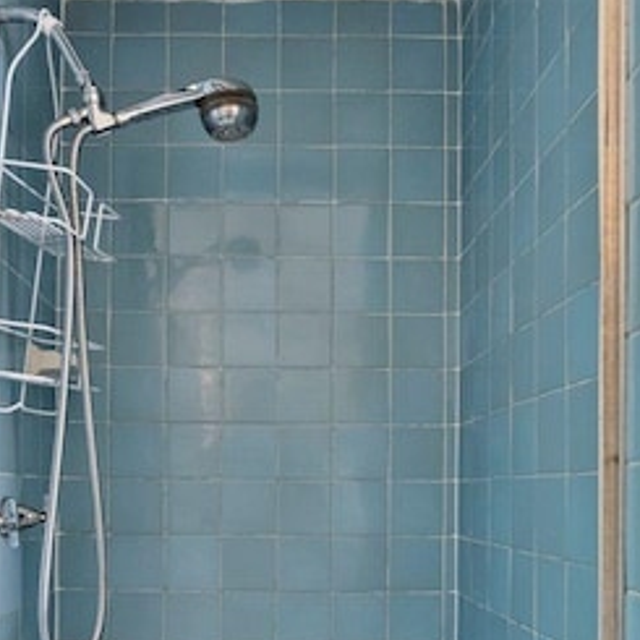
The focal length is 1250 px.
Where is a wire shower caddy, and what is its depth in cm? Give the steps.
Location: (48, 228)
Edges: (22, 411), (43, 14)
Size in the image = √((43 − 22)² + (411 − 14)²) = 398 px
Real size ≈ 56.5 cm
Distance = focal length × real size / size in the image = 1250 × 56.5 / 398 = 177.4 cm
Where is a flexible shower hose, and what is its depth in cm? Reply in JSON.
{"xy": [90, 429], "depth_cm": 182.8}
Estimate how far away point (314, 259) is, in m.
2.12
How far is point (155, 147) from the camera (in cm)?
210.2
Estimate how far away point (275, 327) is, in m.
2.12
